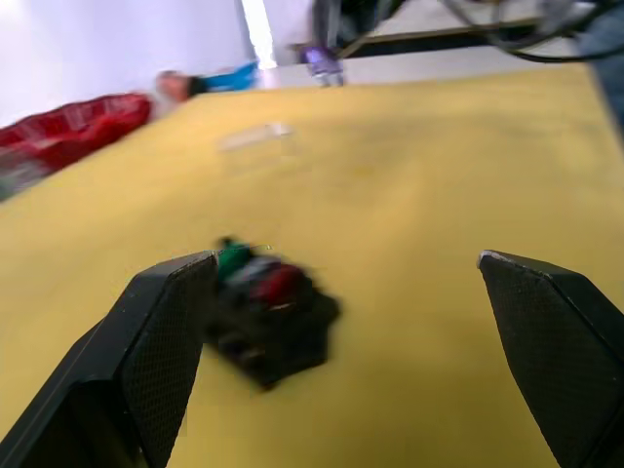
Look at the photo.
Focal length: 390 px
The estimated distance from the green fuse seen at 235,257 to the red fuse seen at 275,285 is 2.7 centimeters.
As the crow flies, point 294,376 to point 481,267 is 8.6 centimeters.
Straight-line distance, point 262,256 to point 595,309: 12.3 centimeters.
